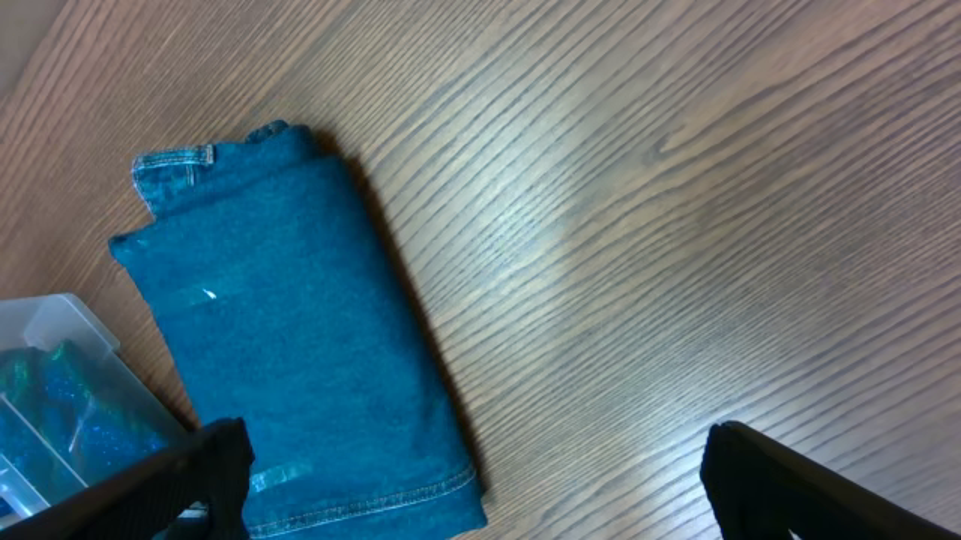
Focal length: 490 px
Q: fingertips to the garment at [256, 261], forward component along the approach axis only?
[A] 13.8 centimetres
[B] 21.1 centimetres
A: [B] 21.1 centimetres
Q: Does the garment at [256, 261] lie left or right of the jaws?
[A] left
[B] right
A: [A] left
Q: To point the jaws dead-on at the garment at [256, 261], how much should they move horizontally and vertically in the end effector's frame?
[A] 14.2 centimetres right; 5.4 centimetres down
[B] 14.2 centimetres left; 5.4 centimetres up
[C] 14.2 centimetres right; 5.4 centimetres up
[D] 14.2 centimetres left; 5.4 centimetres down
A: [D] 14.2 centimetres left; 5.4 centimetres down
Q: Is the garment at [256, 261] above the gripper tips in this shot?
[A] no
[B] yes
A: [B] yes
